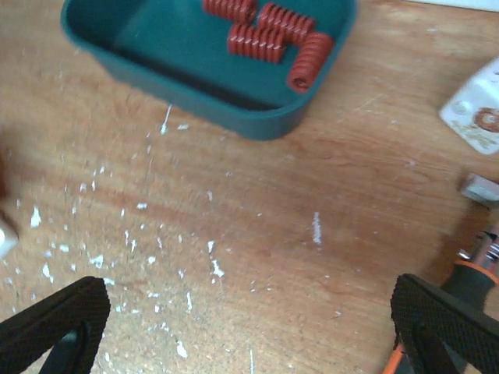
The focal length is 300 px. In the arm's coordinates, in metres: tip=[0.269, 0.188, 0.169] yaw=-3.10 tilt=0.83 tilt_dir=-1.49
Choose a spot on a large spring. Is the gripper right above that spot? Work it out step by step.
Large spring: at (259, 43)
Going straight down, the gripper lands at: (261, 295)
Gap right in the picture ≈ 0.003 m
Gap up in the picture ≈ 0.227 m
Picture right, in the arm's axes = (cos(yaw), sin(yaw)) = (cos(-3.10), sin(-3.10)) = (-0.999, -0.042)
Picture up, in the arm's axes = (-sin(yaw), cos(yaw)) = (0.042, -0.999)
Move = gap right × picture right + gap up × picture up = 0.003 × (-0.999, -0.042) + 0.227 × (0.042, -0.999) = (0.007, -0.227) m
Target = tip + move = (0.269, 0.188) + (0.007, -0.227) = (0.276, -0.039) m
Length of the move = √(0.007² + (-0.227)²) = 0.227 m
Lined up (within 0.02 m)? 0.227 ≥ 0.02, so no
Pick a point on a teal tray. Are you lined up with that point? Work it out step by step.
Teal tray: at (164, 47)
Going straight down, the gripper lands at: (261, 295)
Gap right in the picture ≈ -0.100 m
Gap up in the picture ≈ 0.252 m
Picture right, in the arm's axes = (cos(yaw), sin(yaw)) = (cos(-3.10), sin(-3.10)) = (-0.999, -0.042)
Picture up, in the arm's axes = (-sin(yaw), cos(yaw)) = (0.042, -0.999)
Move = gap right × picture right + gap up × picture up = -0.100 × (-0.999, -0.042) + 0.252 × (0.042, -0.999) = (0.110, -0.248) m
Target = tip + move = (0.269, 0.188) + (0.110, -0.248) = (0.379, -0.060) m
Length of the move = √(0.110² + (-0.248)²) = 0.271 m
Lined up (within 0.02 m)? 0.271 ≥ 0.02, so no
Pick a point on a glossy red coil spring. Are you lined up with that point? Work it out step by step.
Glossy red coil spring: at (295, 25)
Going straight down, the gripper lands at: (261, 295)
Gap right in the picture ≈ 0.038 m
Gap up in the picture ≈ 0.243 m
Picture right, in the arm's axes = (cos(yaw), sin(yaw)) = (cos(-3.10), sin(-3.10)) = (-0.999, -0.042)
Picture up, in the arm's axes = (-sin(yaw), cos(yaw)) = (0.042, -0.999)
Move = gap right × picture right + gap up × picture up = 0.038 × (-0.999, -0.042) + 0.243 × (0.042, -0.999) = (-0.028, -0.244) m
Target = tip + move = (0.269, 0.188) + (-0.028, -0.244) = (0.241, -0.056) m
Length of the move = √((-0.028)² + (-0.244)²) = 0.246 m
Lined up (within 0.02 m)? 0.246 ≥ 0.02, so no
